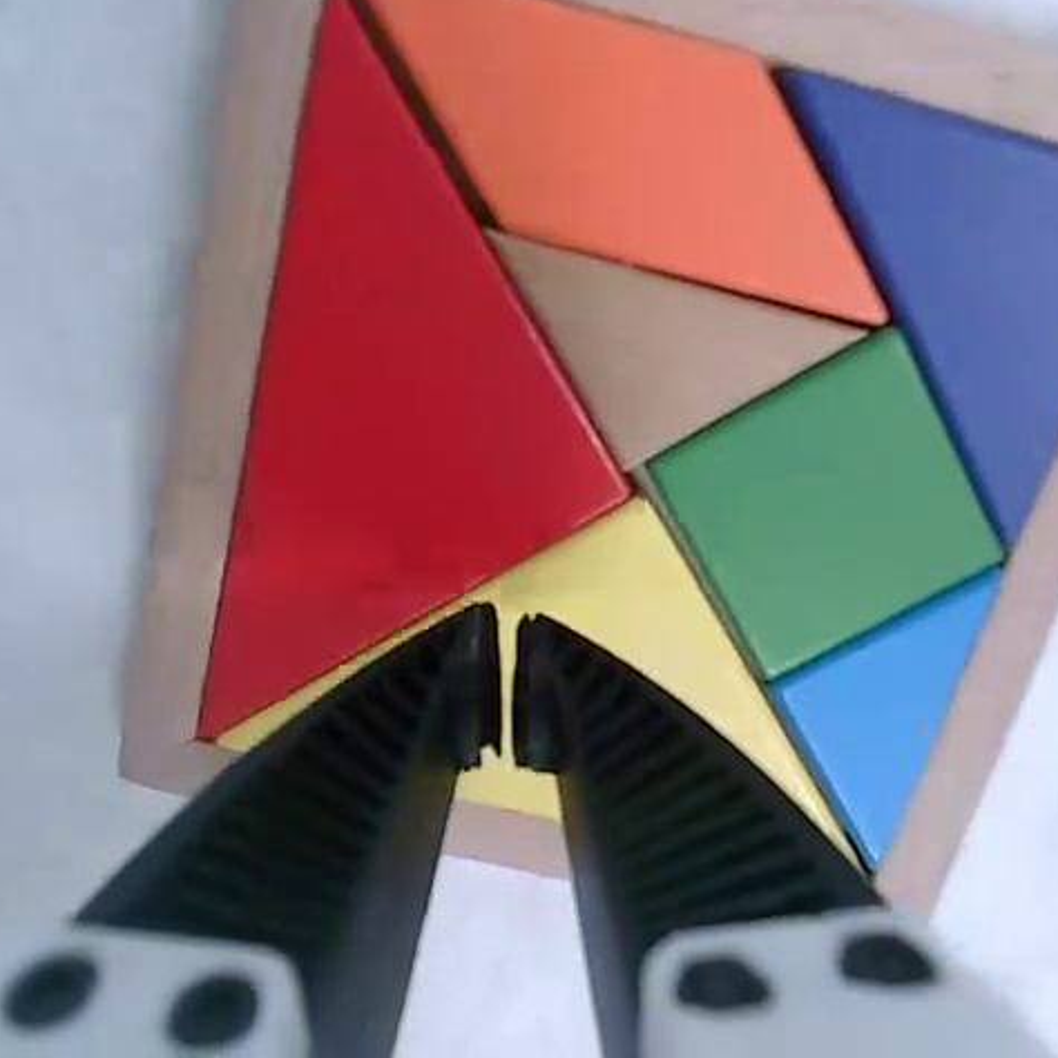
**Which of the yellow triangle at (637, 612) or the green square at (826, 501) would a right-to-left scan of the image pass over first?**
the green square

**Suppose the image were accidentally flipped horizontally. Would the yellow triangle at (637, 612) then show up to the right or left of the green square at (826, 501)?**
right

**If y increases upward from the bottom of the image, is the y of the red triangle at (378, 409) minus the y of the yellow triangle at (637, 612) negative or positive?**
positive

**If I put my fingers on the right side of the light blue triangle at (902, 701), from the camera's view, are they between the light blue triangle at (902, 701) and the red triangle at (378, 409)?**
no

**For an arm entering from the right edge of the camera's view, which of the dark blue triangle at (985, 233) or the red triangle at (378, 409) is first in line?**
the dark blue triangle

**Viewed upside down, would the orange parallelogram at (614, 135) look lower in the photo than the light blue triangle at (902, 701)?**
yes

